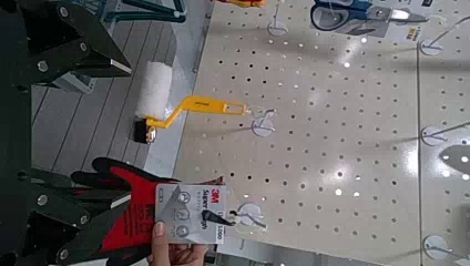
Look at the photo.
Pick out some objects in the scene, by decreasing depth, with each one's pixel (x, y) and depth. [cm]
- white pegboard hook: [276, 28], 46.3 cm
- white pegboard hook: [429, 47], 44.0 cm
- white pegboard hook: [263, 126], 41.3 cm
- white pegboard hook: [432, 135], 39.7 cm
- white pegboard hook: [436, 247], 35.5 cm
- white yellow paint roller: [156, 83], 34.1 cm

